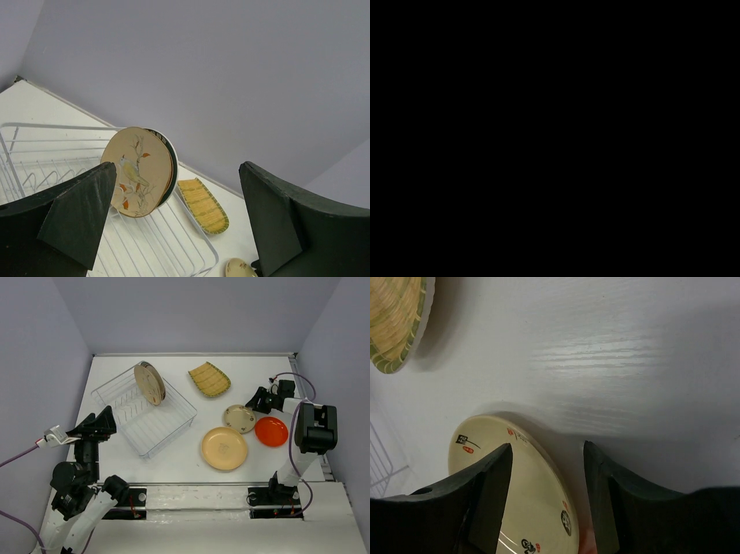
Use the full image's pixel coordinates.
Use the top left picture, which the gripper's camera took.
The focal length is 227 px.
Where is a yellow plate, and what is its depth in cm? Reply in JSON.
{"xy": [202, 205], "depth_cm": 76.2}
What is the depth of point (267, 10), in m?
0.622
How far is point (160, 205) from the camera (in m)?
0.502
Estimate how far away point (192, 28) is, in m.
0.637
